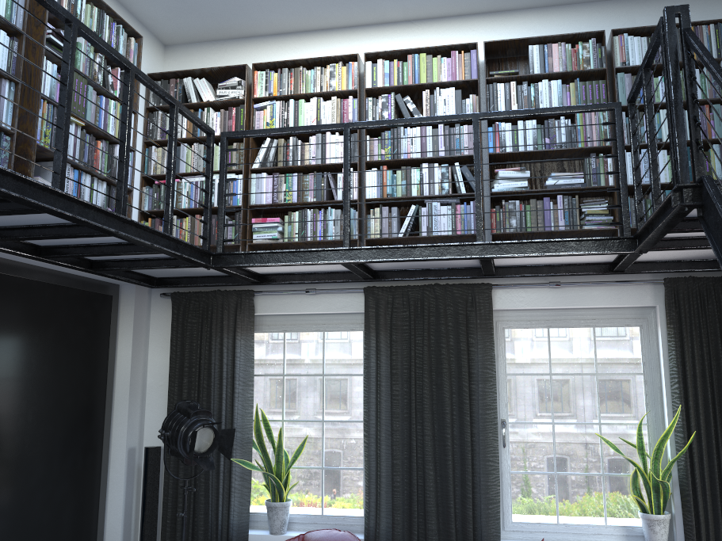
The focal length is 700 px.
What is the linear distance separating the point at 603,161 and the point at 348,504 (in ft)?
10.1

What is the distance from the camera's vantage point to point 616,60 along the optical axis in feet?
16.1

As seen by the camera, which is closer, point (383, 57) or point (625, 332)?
point (625, 332)

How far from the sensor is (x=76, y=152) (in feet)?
14.0

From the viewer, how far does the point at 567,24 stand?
208 inches

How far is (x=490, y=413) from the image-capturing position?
16.1 feet

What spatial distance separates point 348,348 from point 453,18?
8.94 ft

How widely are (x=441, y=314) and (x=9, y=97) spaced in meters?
3.04

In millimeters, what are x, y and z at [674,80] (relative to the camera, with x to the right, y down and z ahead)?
(1371, -833, 3027)

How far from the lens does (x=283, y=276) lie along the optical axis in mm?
5408

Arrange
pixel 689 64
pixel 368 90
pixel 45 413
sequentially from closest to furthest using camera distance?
pixel 689 64
pixel 45 413
pixel 368 90

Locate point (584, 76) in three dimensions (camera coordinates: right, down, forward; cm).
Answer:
(162, -140, 500)

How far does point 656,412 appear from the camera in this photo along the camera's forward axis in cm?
488

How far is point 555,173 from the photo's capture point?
4.87 meters

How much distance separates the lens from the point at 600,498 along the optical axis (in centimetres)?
489

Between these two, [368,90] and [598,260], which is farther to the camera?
[368,90]

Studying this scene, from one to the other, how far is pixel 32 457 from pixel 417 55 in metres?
3.80

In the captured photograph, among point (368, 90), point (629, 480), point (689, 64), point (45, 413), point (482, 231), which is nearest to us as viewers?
point (689, 64)

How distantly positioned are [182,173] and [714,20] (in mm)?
4015

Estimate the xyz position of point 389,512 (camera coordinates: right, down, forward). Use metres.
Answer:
(0.20, 1.68, 4.95)

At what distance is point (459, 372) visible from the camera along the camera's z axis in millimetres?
4960

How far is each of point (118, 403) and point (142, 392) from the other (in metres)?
0.22

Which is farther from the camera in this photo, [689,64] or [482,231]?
[482,231]
